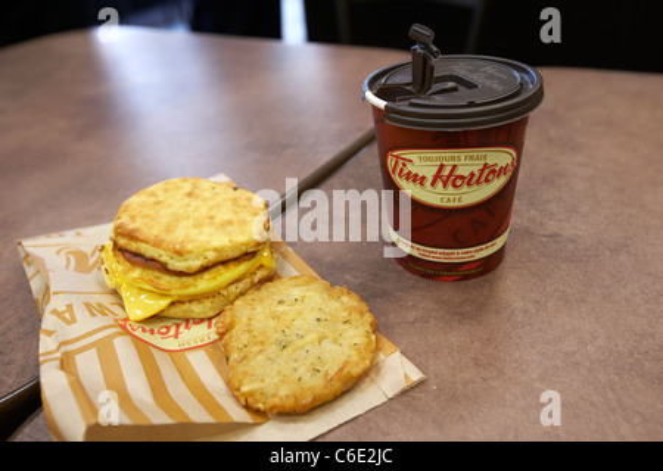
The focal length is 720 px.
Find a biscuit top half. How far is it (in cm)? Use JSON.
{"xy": [192, 224], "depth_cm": 37.6}
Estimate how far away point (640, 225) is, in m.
0.424
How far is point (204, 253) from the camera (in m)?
0.364
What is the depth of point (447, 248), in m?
0.380
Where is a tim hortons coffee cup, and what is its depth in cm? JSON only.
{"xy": [451, 152], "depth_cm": 34.5}
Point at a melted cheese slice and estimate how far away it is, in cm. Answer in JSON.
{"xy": [159, 299], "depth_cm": 37.3}
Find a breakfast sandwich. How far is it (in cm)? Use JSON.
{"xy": [187, 249], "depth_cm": 36.2}
